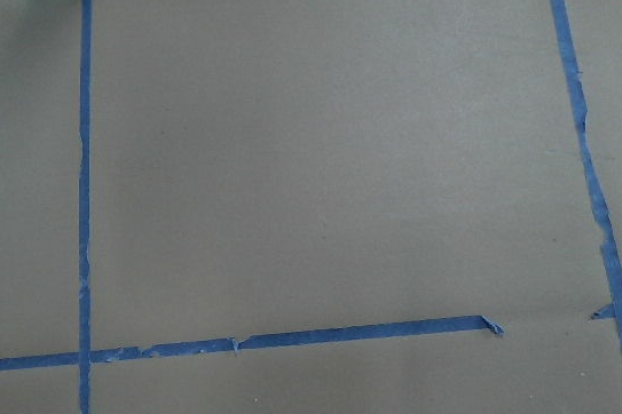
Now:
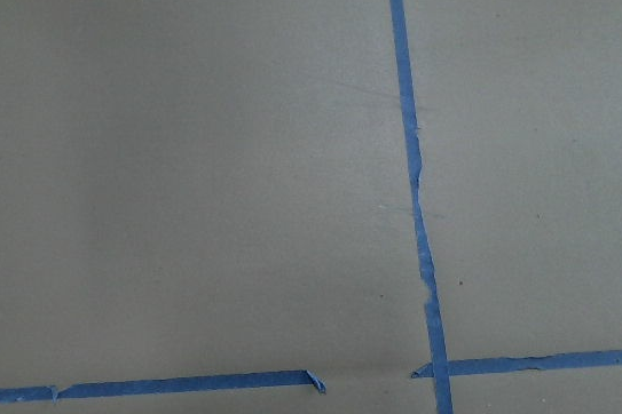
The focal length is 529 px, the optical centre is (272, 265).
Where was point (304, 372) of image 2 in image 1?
[479, 317]
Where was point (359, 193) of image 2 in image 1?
[522, 141]
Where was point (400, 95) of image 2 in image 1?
[557, 41]
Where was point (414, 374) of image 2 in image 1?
[594, 315]
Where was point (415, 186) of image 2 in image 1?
[581, 130]
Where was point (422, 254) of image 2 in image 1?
[594, 197]
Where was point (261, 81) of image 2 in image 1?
[412, 39]
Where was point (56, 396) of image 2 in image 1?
[237, 346]
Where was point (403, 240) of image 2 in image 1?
[573, 184]
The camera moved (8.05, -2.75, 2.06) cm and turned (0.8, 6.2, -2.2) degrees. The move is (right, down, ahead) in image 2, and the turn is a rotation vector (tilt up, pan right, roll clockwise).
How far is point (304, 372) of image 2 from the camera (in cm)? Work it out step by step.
In image 1: (479, 317)
Lens distortion: small
Without the rotation = (479, 317) rotated by (-0.8, -6.2, 2.2) degrees = (414, 329)
Parallax in x = 414 - 304 = 110 px
Pixels from centre = 414 - 272 = 142 px
Depth = (focal length * move right - pixels from centre * move ahead) / parallax = (529 * 8.05 - 142 * 2.06) / 110 = (4258.45 - 292.52) / 110 = 3965.93 / 110 = 36.1 cm
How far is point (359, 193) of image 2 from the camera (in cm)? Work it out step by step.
In image 1: (522, 141)
Lens distortion: small
Without the rotation = (522, 141) rotated by (-0.8, -6.2, 2.2) degrees = (459, 162)
Parallax in x = 459 - 359 = 100 px
Pixels from centre = 459 - 272 = 187 px
Depth = (focal length * move right - pixels from centre * move ahead) / parallax = (529 * 8.05 - 187 * 2.06) / 100 = (4258.45 - 385.22) / 100 = 3873.23 / 100 = 38.7 cm
